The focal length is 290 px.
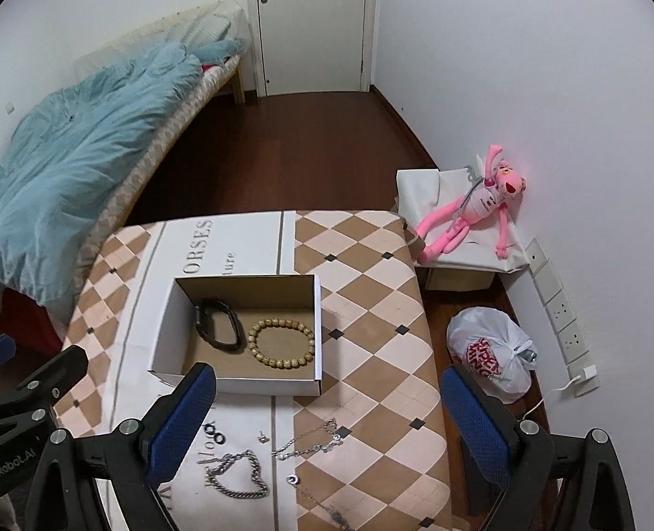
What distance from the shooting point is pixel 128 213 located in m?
0.65

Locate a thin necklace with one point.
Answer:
(312, 444)

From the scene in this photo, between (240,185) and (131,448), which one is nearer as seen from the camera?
(131,448)

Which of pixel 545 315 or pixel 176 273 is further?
pixel 545 315

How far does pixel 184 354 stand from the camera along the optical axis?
318 mm

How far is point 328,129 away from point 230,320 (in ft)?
5.18

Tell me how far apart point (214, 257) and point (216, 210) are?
2.756 feet

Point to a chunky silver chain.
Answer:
(237,474)

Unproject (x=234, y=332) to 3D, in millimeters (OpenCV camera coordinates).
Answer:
(-117, 84, 343)

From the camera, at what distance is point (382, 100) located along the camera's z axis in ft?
6.26

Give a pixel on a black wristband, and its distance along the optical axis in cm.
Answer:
(218, 325), 34.8 cm

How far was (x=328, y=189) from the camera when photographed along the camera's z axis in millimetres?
1249

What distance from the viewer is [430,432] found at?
26.7 centimetres

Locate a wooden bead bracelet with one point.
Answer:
(281,344)

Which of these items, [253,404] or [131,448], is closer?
[131,448]

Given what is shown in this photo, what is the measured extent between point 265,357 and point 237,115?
2.03 meters

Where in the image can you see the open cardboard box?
(316,332)

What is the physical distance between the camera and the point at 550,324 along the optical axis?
0.59m

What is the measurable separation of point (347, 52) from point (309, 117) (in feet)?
2.47

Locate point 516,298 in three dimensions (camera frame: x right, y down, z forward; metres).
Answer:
(0.588, 0.094, 0.751)

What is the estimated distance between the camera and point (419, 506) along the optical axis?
213mm

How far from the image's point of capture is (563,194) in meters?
0.52
